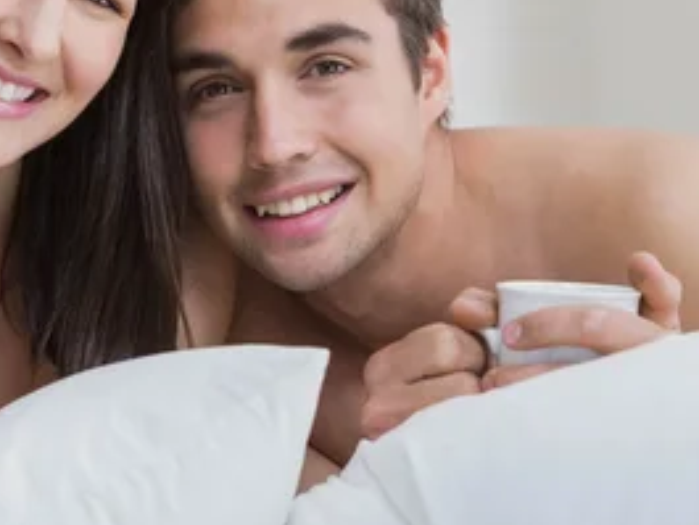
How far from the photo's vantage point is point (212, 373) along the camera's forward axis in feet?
3.14

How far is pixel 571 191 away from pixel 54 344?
469 mm

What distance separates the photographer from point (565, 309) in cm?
109

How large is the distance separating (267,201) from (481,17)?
2.06m

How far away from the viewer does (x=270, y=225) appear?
1.50 meters

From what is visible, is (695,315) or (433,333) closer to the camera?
(433,333)

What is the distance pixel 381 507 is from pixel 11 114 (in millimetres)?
550

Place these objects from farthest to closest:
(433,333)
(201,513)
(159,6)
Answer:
(159,6) → (433,333) → (201,513)

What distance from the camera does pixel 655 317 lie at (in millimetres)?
1234

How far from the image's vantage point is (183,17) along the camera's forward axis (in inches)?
58.6

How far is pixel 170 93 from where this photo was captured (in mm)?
1485

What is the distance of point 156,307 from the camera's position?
1507 millimetres

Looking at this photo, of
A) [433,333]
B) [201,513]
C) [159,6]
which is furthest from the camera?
[159,6]

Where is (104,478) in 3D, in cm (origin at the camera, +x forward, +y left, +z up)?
(91, 12, -11)

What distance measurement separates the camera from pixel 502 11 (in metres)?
3.52

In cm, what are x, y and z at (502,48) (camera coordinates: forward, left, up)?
(352, -29, 41)

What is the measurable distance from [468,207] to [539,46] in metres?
1.97

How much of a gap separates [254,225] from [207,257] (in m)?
0.12

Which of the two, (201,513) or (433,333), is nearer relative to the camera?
(201,513)

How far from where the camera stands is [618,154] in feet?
5.33

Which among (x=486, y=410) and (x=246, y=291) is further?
(x=246, y=291)

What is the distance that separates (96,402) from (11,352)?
2.10 feet

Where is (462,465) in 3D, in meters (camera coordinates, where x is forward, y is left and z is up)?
(0.92, -0.06, -0.10)
